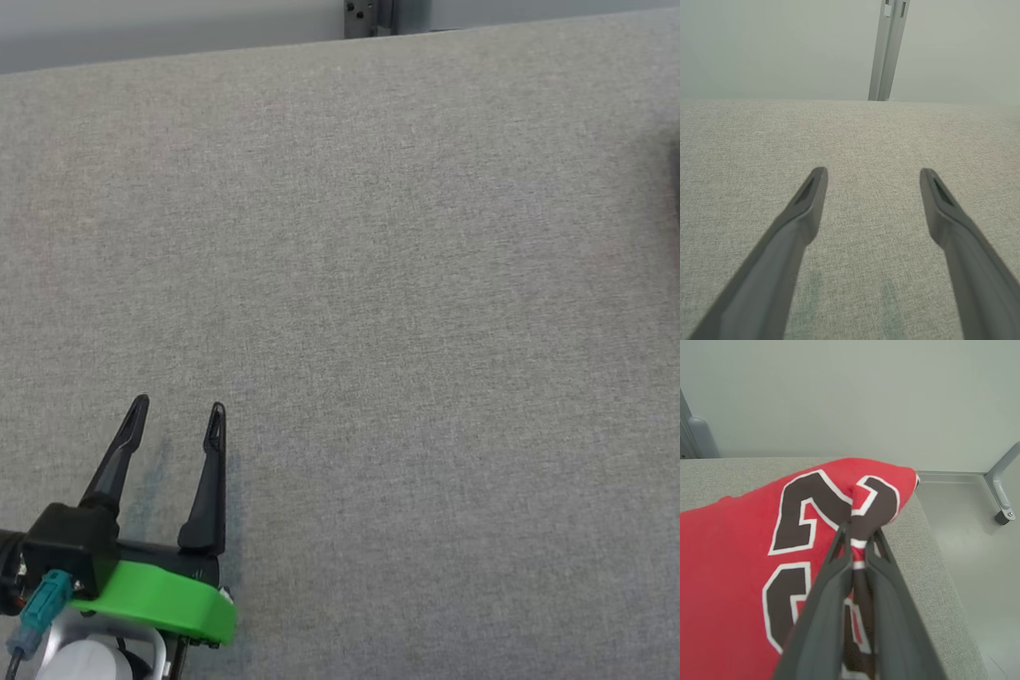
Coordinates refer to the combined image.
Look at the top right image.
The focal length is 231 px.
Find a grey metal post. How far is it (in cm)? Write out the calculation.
Location: (887, 47)
Endpoints: (874, 48), (898, 52)
Span in the image = √((898 − 874)² + (52 − 48)²) = 24 px
Real span ≈ 7.0 cm
Depth = focal length × real span / span in the image = 231 × 7.0 / 24 = 67.4 cm
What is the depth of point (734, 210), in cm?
17.5
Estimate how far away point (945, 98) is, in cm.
78.0
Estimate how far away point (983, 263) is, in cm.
6.1
